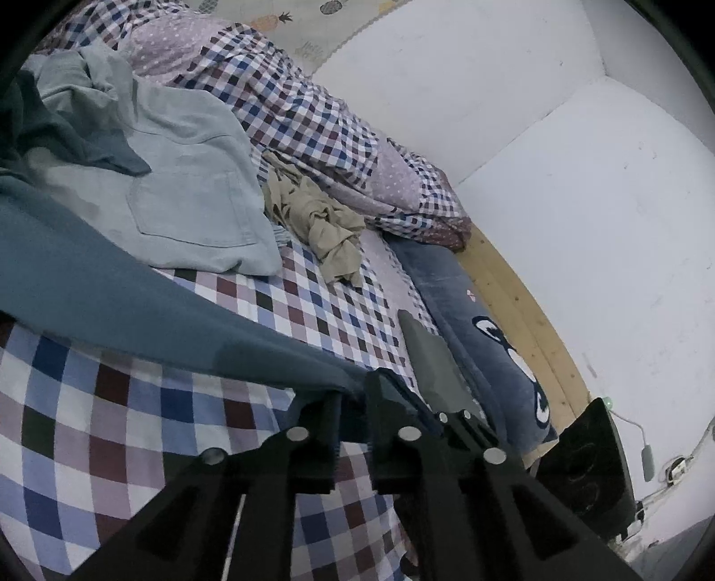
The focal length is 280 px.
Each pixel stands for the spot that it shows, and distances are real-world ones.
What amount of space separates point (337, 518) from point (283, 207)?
1.599 feet

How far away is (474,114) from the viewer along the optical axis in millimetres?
1132

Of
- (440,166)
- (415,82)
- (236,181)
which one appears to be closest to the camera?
(236,181)

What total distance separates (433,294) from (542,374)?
584 millimetres

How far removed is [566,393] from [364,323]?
94.1 centimetres

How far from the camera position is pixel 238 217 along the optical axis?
33.6 centimetres

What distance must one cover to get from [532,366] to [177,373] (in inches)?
46.95

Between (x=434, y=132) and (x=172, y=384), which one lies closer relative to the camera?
(x=172, y=384)

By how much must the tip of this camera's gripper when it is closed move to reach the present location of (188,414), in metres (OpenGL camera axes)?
(-0.118, -0.040, -0.033)

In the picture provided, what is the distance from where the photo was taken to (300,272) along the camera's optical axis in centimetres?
42.6

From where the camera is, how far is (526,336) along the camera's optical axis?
1.010m

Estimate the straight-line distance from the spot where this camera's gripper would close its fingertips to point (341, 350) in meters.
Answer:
0.276

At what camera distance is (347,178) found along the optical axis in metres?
0.779

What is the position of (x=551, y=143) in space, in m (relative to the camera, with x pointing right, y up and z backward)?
(1.252, 1.046, -1.140)

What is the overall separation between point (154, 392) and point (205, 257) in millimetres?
175

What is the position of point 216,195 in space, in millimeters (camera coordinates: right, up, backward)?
(-191, 163, -331)

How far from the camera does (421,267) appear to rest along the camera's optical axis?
1.111 m

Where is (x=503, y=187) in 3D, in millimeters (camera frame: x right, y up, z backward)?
(886, 718, -1313)

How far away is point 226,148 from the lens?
0.355 meters

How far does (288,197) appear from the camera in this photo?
1.576 feet

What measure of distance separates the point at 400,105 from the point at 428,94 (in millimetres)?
170

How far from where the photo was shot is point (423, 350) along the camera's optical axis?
61.3 centimetres

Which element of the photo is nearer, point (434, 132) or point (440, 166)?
point (434, 132)

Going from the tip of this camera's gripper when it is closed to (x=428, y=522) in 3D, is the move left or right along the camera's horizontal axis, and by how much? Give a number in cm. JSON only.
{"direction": "right", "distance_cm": 1.7}

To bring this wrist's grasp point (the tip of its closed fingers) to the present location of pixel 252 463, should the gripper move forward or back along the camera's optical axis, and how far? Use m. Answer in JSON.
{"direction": "back", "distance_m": 0.065}

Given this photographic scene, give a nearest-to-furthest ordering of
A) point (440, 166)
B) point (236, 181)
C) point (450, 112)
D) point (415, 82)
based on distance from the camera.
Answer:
point (236, 181), point (415, 82), point (450, 112), point (440, 166)

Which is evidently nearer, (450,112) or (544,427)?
(544,427)
